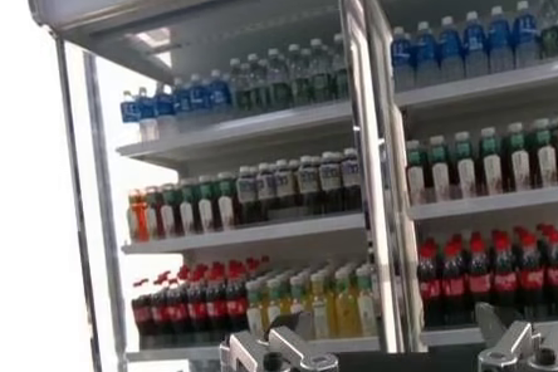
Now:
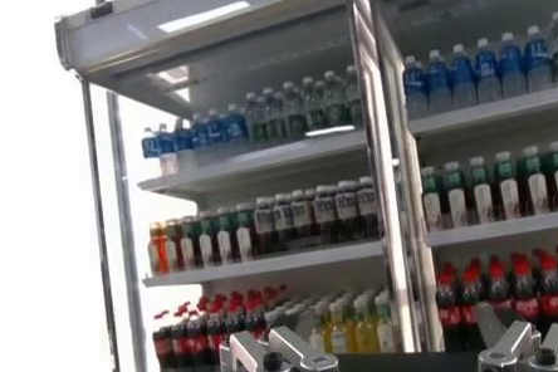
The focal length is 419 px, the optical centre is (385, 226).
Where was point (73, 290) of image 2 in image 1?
[49, 259]
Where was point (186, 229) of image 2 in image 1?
[167, 196]
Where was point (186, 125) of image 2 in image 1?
[167, 90]
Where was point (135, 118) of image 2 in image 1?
[112, 80]
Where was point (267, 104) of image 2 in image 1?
[251, 71]
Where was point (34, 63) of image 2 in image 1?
[3, 19]
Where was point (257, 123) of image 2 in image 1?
[240, 90]
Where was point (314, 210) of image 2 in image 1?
[298, 180]
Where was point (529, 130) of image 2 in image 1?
[515, 106]
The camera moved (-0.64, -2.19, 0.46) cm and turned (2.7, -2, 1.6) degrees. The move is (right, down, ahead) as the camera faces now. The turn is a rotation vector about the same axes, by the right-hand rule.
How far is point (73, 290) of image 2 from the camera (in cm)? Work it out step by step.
Match in image 1: (49, 259)
Lens distortion: small
Corrected for the turn = (49, 259) rotated by (-2.7, 2, -1.6) degrees = (72, 287)
Disparity in y = 287 - 290 = -3 px, too small to triangulate
Depth ≈ 226.2 cm
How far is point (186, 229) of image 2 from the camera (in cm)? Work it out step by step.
Match in image 1: (167, 196)
Lens distortion: small
Corrected for the turn = (167, 196) rotated by (-2.7, 2, -1.6) degrees = (185, 222)
Disparity in y = 222 - 229 = -7 px, too small to triangulate
Depth ≈ 141.7 cm
